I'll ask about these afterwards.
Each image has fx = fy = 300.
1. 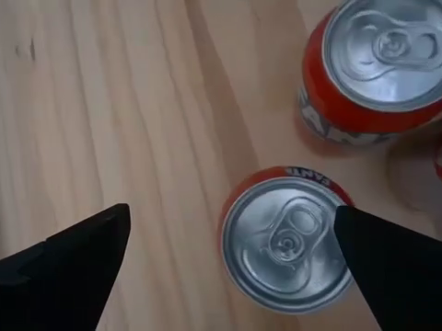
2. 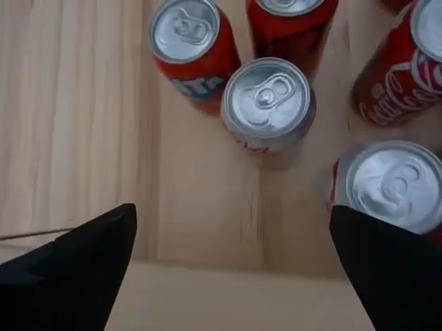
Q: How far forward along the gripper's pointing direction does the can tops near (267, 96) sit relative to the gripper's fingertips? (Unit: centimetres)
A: 10.1
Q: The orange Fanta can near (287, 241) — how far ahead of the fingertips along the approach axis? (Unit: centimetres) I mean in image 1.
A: 0.5
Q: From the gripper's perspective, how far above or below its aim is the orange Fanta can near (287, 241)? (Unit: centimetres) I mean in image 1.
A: down 1.3
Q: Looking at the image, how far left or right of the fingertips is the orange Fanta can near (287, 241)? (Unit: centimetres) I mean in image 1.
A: right 2.1
